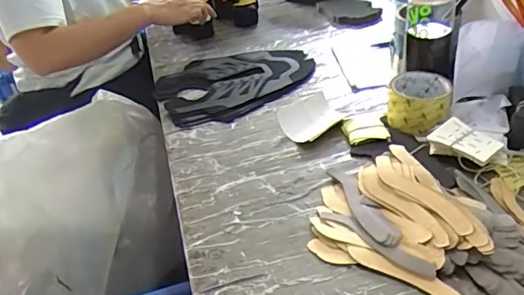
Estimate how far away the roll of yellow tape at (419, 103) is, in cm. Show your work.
Edge pixels: (387, 103), (451, 103)
Actual size ≈ 9.5 cm
Size in pixels = 451 − 387 = 64 px
Focal length ≈ 490 px
Depth = focal length × actual size ÷ size in pixels = 490 × 9.5 ÷ 64 = 72.7 cm
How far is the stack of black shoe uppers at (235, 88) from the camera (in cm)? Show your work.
Edge pixels: (155, 96), (314, 71)
Actual size ≈ 30.5 cm
Size in pixels = √((314 − 155)² + (96 − 71)²) = 161 px
Depth = focal length × actual size ÷ size in pixels = 490 × 30.5 ÷ 161 = 92.8 cm
